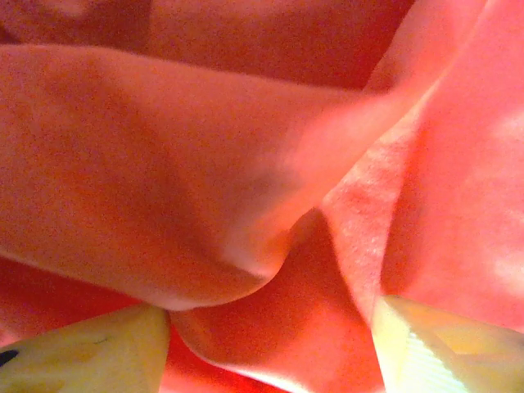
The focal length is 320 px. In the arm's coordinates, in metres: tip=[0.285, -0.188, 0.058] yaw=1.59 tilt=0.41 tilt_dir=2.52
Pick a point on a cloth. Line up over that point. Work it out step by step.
Cloth: at (415, 219)
Where the gripper would land: (264, 301)
Error right in the image ≈ 0.044 m
Error up in the image ≈ 0.027 m
Image right, in the arm's axes = (cos(yaw), sin(yaw)) = (cos(1.59), sin(1.59)) = (-0.019, 1.000)
Image up, in the arm's axes = (-sin(yaw), cos(yaw)) = (-1.000, -0.019)
Move = error right × image right + error up × image up = 0.044 × (-0.019, 1.000) + 0.027 × (-1.000, -0.019) = (-0.028, 0.043) m
New position = tip + move = (0.285, -0.188) + (-0.028, 0.043) = (0.257, -0.145) m
Distance to move = √((-0.028)² + 0.043²) = 0.051 m
Lined up to begin with (within 0.02 m)? 0.051 ≥ 0.02, so no
